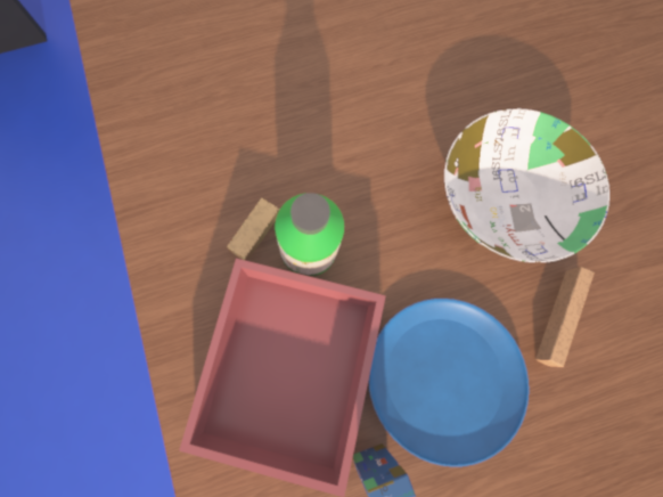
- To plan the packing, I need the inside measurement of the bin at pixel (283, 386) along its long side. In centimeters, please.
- 15.2 centimetres
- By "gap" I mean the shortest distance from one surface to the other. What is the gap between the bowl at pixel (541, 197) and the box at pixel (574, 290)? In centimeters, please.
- 2.6 centimetres
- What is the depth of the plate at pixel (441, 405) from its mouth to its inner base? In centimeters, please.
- 1.1 centimetres
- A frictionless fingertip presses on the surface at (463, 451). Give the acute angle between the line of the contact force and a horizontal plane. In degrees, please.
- 63°
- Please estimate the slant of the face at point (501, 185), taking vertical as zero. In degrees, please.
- 90°
